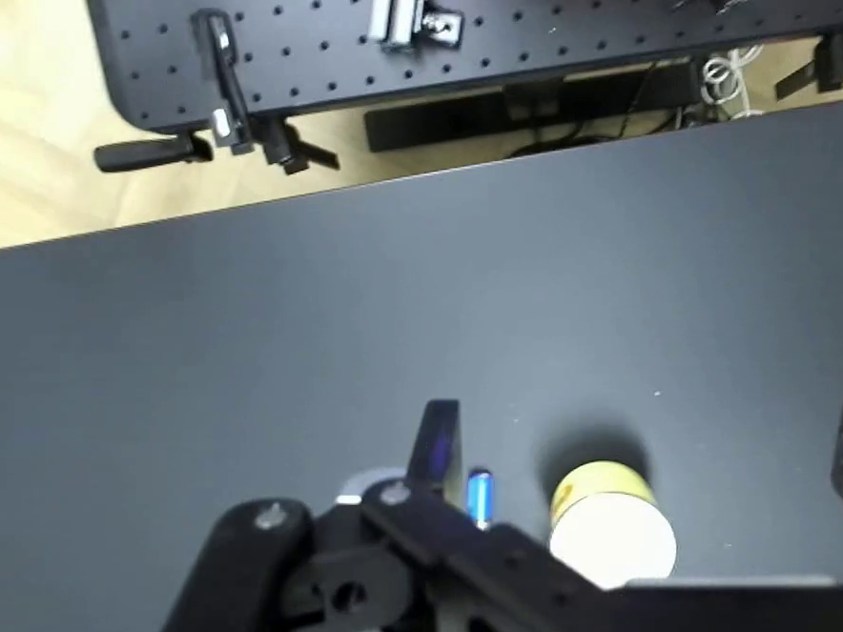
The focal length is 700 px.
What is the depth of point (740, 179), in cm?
55.8
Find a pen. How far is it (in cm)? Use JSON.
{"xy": [480, 497], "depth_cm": 59.4}
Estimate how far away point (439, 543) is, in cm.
9.7
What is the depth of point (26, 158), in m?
1.435
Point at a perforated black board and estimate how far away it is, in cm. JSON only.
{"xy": [527, 43], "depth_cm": 53.7}
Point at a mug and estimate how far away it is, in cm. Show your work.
Pixel: (608, 534)
Edges: (549, 535), (662, 513)
Size in pixels = sqrt((662 - 549)**2 + (535 - 513)**2) = 115 px
Physical size ~ 8.5 cm
Distance from the camera = focal length * physical size / size in pixels = 700 * 8.5 / 115 = 51.7 cm
